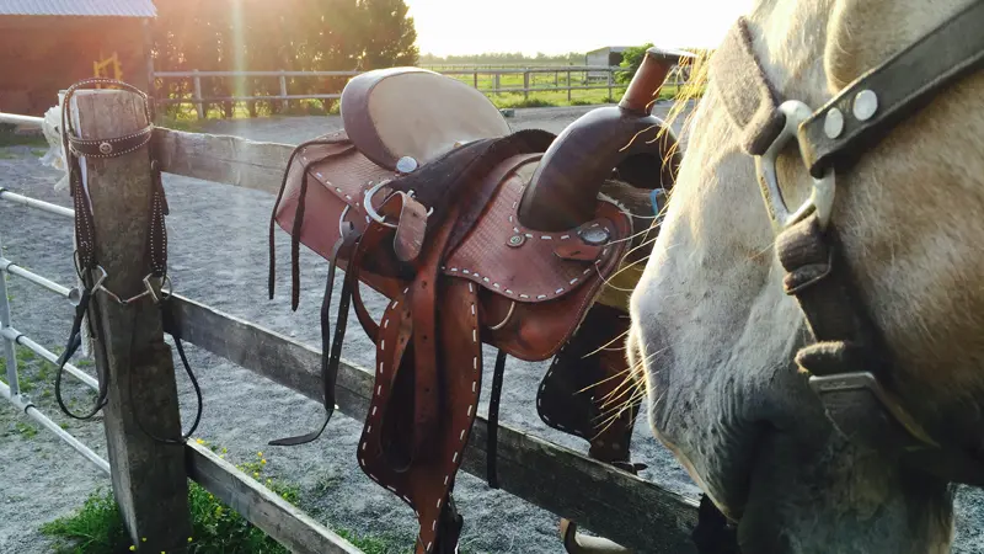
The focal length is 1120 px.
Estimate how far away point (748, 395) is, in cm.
63.3
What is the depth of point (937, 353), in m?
0.580
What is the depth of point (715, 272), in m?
0.646
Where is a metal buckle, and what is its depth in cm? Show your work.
Pixel: (771, 176)
Edges: (782, 102), (798, 222)
Span in pixels = sqrt((798 - 782)**2 + (222 - 102)**2) = 121 px
Actual span ~ 6.5 cm
Depth = focal length * actual span / span in pixels = 1120 * 6.5 / 121 = 60.2 cm
